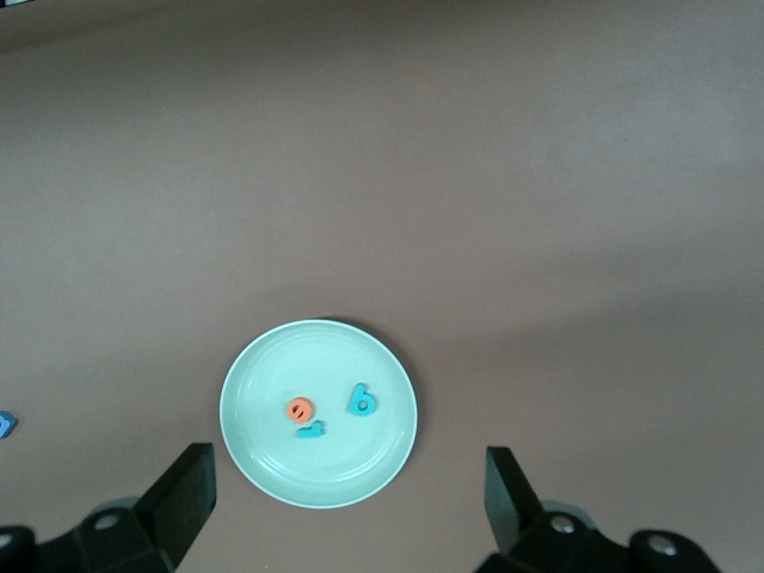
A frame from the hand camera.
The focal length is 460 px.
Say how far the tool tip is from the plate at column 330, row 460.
0.353m
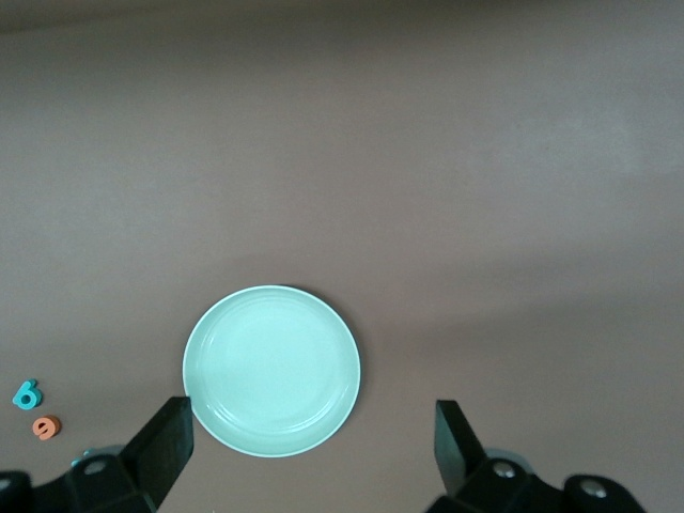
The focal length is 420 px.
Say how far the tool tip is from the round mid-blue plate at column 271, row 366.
0.336m
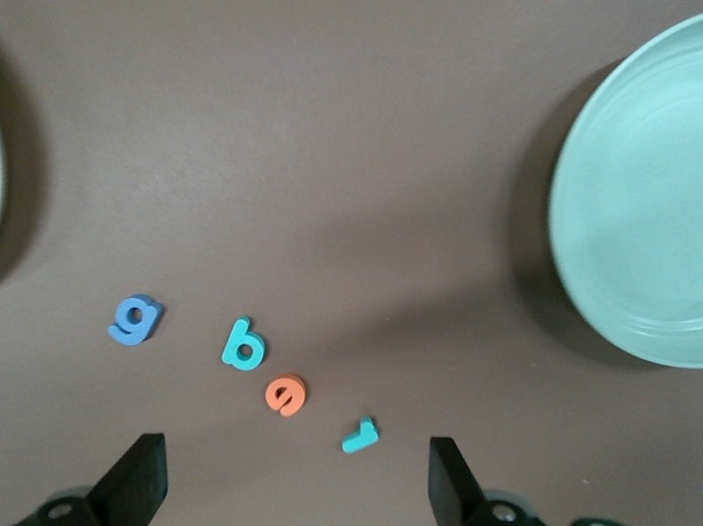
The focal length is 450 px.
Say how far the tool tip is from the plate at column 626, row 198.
0.244m
